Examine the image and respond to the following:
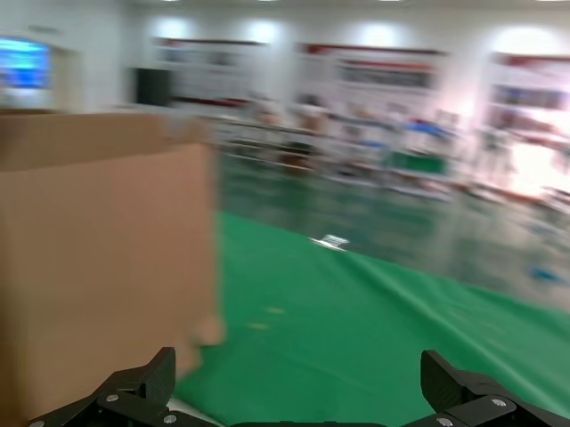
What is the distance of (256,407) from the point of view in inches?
14.66

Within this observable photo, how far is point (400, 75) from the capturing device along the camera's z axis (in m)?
4.937

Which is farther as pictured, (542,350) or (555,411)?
(542,350)

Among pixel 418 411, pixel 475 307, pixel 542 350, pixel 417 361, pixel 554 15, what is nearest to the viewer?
pixel 418 411

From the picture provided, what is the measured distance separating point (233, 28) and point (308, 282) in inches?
231.90

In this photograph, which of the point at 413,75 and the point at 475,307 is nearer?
the point at 475,307

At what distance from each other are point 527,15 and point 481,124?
144.2 centimetres

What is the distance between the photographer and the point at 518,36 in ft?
14.921

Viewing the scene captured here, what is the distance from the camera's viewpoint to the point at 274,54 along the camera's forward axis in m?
5.434

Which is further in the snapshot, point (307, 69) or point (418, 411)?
point (307, 69)

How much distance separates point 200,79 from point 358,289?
5974mm

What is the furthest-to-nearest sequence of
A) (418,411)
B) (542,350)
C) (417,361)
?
(542,350) > (417,361) > (418,411)

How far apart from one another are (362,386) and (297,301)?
19.8 centimetres

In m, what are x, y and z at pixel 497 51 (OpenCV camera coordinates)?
(2.824, -2.201, 4.627)

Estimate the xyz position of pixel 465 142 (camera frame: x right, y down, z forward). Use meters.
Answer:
(2.509, -1.016, 4.873)

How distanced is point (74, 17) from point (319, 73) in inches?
147.73

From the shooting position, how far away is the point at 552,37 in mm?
4451

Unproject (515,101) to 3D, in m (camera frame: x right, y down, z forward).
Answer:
(3.060, -1.518, 4.623)

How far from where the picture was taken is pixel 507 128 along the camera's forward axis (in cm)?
468.6

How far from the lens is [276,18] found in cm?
535.4

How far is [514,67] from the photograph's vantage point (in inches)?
180.06

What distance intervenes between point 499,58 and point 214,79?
4.229 metres

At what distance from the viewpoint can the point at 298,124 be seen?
17.877 ft
